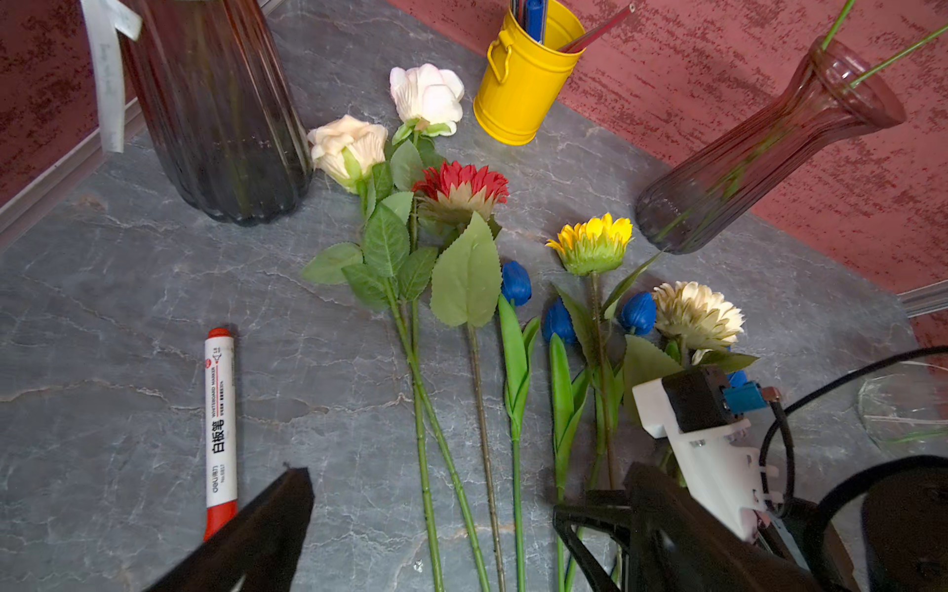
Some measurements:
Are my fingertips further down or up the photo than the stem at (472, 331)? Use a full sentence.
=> In the photo, the fingertips appear further down.
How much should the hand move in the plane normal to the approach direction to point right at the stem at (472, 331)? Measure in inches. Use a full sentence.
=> Move the gripper 0.1 inches to the right and 3.2 inches down.
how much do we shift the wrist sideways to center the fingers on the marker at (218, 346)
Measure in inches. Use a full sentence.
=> The off-center distance of the marker at (218, 346) from the gripper centerline is 6.8 inches to the left.
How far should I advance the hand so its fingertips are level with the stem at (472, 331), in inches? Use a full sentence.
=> Measured along the approach axis, the fingertips are short of the stem at (472, 331) by 7.9 inches.
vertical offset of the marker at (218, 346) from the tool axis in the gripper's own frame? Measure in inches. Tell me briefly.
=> You'd move 1.8 inches down.
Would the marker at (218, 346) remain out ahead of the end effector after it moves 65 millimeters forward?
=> Yes
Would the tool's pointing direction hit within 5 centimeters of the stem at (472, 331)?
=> No
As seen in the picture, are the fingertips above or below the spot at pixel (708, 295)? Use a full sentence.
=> The fingertips appear below the spot at pixel (708, 295) in the picture.
